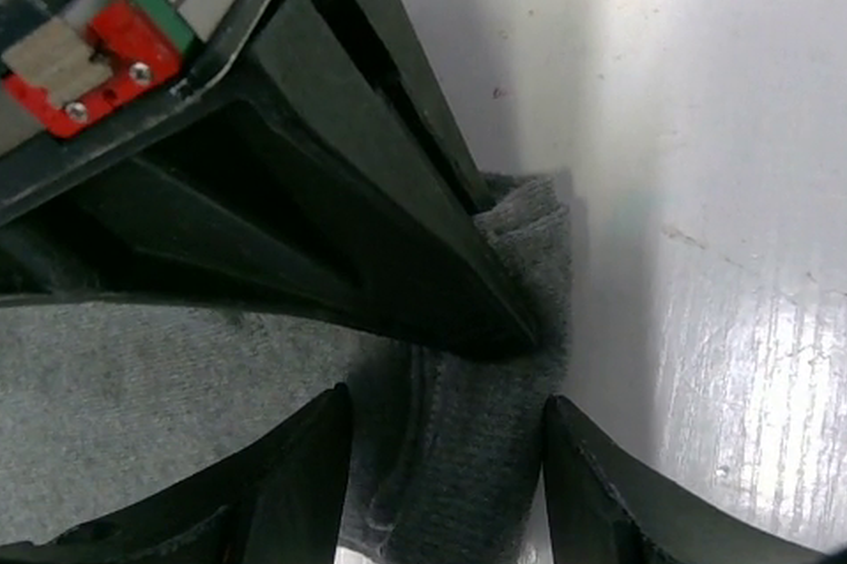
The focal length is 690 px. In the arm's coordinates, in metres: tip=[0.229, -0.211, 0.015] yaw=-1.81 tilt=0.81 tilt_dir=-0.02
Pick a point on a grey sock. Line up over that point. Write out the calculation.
Grey sock: pixel (462, 508)
Where the gripper would land: (445, 408)
Error right in the picture: about 0.005 m
Error up in the picture: about -0.020 m
Picture right, in the arm's axes = (cos(yaw), sin(yaw)) = (cos(-1.81), sin(-1.81)) = (-0.237, -0.972)
Picture up, in the arm's axes = (-sin(yaw), cos(yaw)) = (0.972, -0.237)
Move = error right * picture right + error up * picture up = 0.005 * (-0.237, -0.972) + (-0.020) * (0.972, -0.237) = (-0.021, 0.000) m
Goal = tip + move = (0.229, -0.211) + (-0.021, 0.000) = (0.208, -0.211) m
Length of the move = sqrt((-0.021)^2 + 0.000^2) = 0.021 m
Lined up before moving (within 0.02 m)? 0.021 >= 0.02, so no
